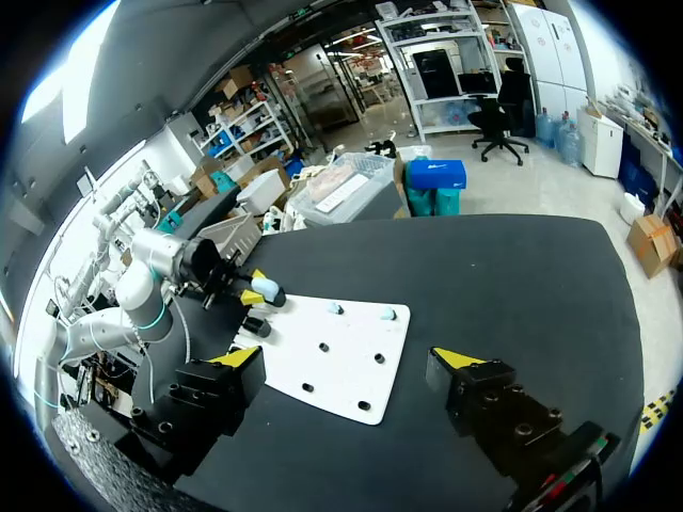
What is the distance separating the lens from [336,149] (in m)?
1.283

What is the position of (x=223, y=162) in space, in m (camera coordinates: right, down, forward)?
(-2.123, -1.824, 3.176)

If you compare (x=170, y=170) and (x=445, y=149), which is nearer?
(x=445, y=149)

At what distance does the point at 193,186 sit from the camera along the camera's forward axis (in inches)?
134.34

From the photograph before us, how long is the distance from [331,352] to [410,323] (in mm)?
111

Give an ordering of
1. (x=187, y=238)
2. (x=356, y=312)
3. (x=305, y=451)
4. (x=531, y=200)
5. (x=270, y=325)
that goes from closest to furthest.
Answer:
(x=305, y=451)
(x=356, y=312)
(x=270, y=325)
(x=187, y=238)
(x=531, y=200)

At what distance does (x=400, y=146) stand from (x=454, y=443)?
10.343 feet

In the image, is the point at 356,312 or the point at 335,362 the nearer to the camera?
the point at 335,362

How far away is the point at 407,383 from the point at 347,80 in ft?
18.792

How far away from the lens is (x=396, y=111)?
3.526 meters

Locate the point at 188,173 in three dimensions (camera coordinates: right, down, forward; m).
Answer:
(-3.402, -2.041, 3.666)

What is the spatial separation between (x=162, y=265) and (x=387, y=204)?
0.744 meters

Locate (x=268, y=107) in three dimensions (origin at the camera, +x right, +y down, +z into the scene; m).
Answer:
(-1.173, -2.427, 2.615)

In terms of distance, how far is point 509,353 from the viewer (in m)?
0.194

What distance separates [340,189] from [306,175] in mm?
561

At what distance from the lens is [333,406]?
0.763 feet

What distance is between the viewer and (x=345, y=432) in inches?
8.34

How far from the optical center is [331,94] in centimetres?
424.0

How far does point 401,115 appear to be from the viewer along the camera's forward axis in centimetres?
340.7

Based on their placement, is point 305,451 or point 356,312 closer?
point 305,451

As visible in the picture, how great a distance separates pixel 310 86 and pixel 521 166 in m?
5.003

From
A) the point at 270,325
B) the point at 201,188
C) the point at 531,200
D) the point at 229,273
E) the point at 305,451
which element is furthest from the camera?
the point at 201,188

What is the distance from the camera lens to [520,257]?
262mm
